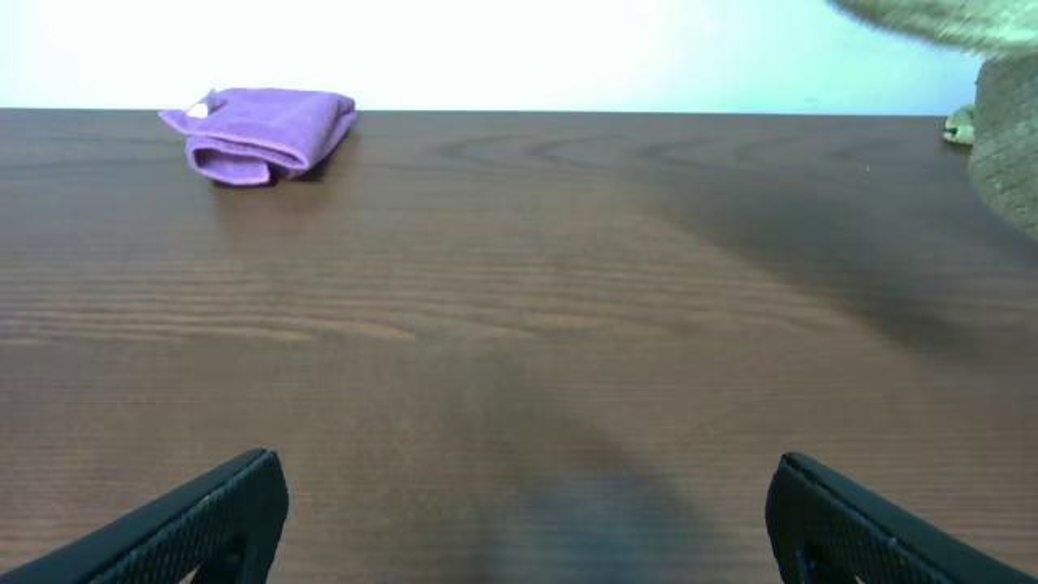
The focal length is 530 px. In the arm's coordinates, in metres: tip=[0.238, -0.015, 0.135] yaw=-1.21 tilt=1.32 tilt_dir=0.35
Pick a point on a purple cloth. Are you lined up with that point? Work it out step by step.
Purple cloth: pixel (268, 128)
Going straight down, the gripper lands: below the image
Offset right in the image ≈ -0.213 m
Offset up in the image ≈ 0.374 m
Image right, in the arm's axes = (cos(yaw), sin(yaw)) = (cos(-1.21), sin(-1.21)) = (0.353, -0.936)
Image up, in the arm's axes = (-sin(yaw), cos(yaw)) = (0.936, 0.353)
Move = offset right * image right + offset up * image up = -0.213 * (0.353, -0.936) + 0.374 * (0.936, 0.353) = (0.275, 0.331) m
New position = tip + move = (0.238, -0.015) + (0.275, 0.331) = (0.513, 0.316) m
Length of the move = sqrt(0.275^2 + 0.331^2) = 0.430 m
Lined up (within 0.02 m)? 0.430 >= 0.02, so no
